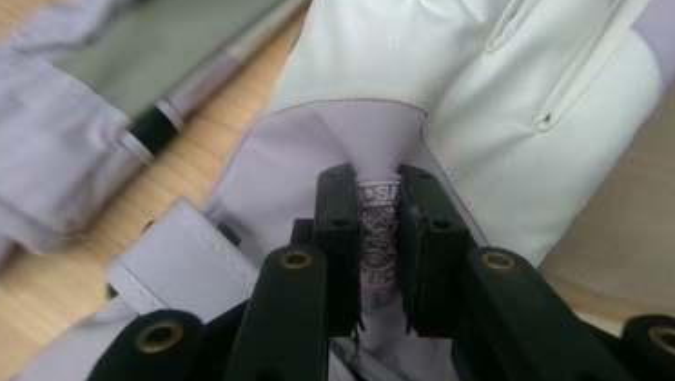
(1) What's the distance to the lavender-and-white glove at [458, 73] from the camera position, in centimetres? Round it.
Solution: 12 cm
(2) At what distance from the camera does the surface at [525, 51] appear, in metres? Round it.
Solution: 0.11 m
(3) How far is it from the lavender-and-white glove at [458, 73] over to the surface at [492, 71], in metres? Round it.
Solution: 0.01 m
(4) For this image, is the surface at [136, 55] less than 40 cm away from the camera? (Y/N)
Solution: Y
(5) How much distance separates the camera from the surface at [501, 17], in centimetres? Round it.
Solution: 12 cm
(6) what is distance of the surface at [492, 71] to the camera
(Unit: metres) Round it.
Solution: 0.11 m
